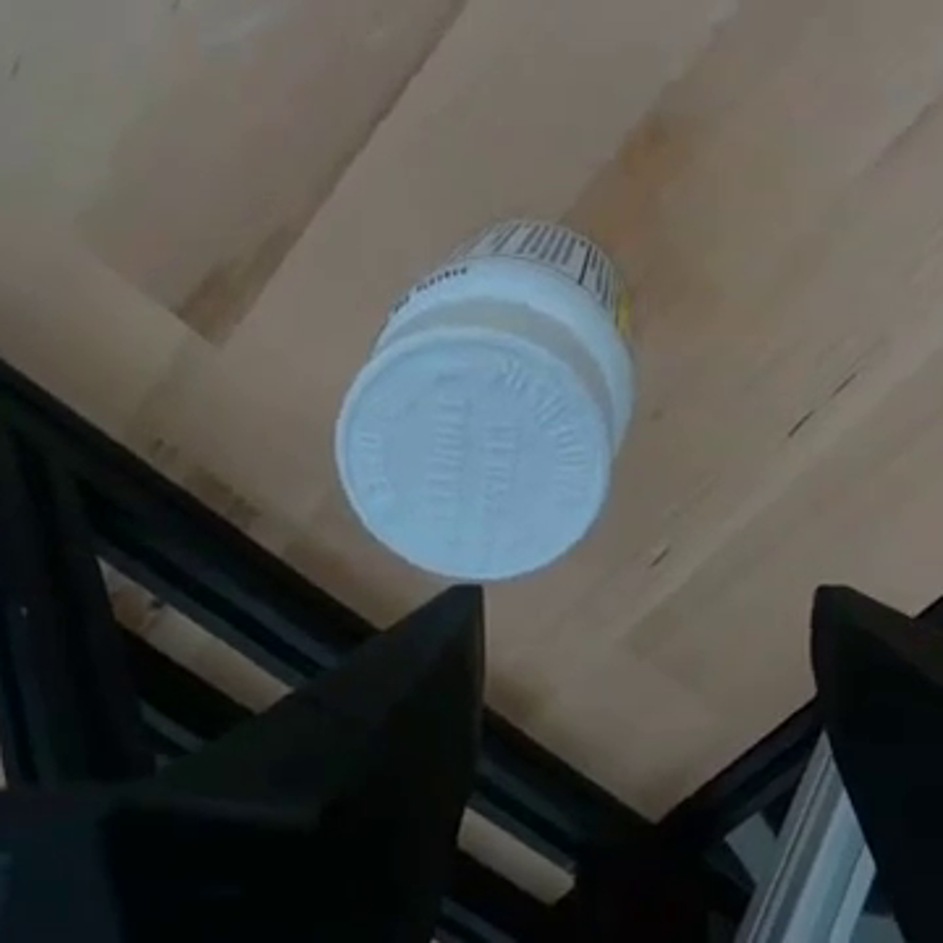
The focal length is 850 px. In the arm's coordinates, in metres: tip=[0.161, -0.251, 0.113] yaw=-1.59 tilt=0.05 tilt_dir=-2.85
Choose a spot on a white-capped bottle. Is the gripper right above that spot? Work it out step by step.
White-capped bottle: at (488, 430)
Going straight down, the gripper lands at: (614, 366)
Error right in the picture ≈ -0.024 m
Error up in the picture ≈ 0.014 m, ignoring height (the point only appears below the landing spot because of the viewpoint)
Picture right, in the arm's axes = (cos(yaw), sin(yaw)) = (cos(-1.59), sin(-1.59)) = (-0.019, -1.000)
Picture up, in the arm's axes = (-sin(yaw), cos(yaw)) = (1.000, -0.019)
Move = error right × picture right + error up × picture up = -0.024 × (-0.019, -1.000) + 0.014 × (1.000, -0.019) = (0.014, 0.024) m
New position = tip + move = (0.161, -0.251) + (0.014, 0.024) = (0.175, -0.227) m
Distance to move = √(0.014² + 0.024²) = 0.028 m
Lined up (within 0.02 m)? 0.028 ≥ 0.02, so no
